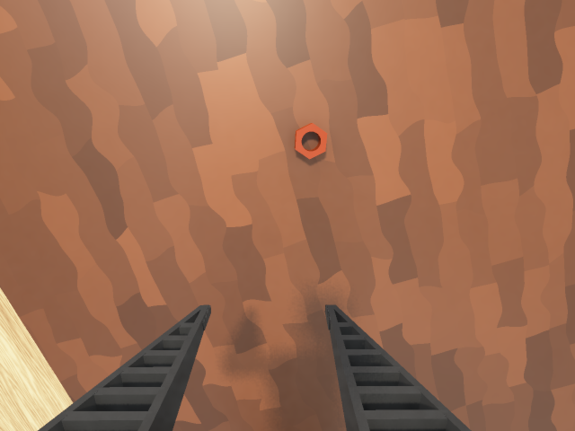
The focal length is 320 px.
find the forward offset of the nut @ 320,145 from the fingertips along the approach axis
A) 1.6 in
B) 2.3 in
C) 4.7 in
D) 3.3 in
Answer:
C) 4.7 in
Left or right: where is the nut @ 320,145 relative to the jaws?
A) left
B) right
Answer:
B) right
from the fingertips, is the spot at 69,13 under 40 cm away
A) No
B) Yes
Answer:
B) Yes
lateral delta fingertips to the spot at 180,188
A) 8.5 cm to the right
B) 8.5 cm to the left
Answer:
B) 8.5 cm to the left
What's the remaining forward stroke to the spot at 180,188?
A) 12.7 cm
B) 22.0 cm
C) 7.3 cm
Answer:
A) 12.7 cm
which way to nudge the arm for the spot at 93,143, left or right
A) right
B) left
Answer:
B) left
